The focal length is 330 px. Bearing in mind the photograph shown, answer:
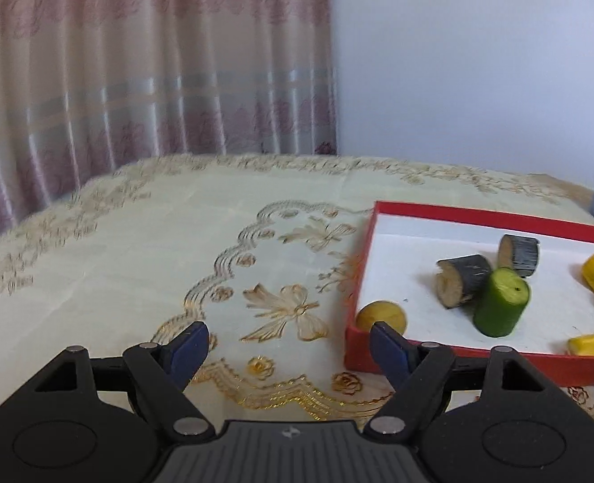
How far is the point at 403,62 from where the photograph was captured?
1.054 metres

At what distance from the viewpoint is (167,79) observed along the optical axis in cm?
81.1

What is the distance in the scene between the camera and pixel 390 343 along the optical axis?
113mm

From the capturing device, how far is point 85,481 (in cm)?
3.8

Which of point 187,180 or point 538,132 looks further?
point 538,132

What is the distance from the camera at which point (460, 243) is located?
1.016 feet

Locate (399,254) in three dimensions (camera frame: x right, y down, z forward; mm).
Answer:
(94, 12, 300)

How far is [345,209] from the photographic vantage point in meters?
0.396

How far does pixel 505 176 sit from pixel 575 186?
0.168 m

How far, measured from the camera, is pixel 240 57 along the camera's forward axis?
35.86 inches

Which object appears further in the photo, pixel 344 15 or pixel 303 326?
pixel 344 15

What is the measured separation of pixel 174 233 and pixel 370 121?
1.075 metres

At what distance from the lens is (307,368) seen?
0.194 m

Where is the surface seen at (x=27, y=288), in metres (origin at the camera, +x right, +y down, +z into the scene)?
(-0.279, 0.048, 0.262)

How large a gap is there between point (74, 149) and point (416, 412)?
81.8 cm

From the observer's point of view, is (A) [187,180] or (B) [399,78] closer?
(A) [187,180]

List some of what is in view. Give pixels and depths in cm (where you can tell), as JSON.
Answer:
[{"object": "table", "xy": [122, 235], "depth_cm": 36.0}, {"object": "red tray", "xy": [487, 353]}]

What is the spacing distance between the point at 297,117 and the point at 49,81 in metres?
0.881
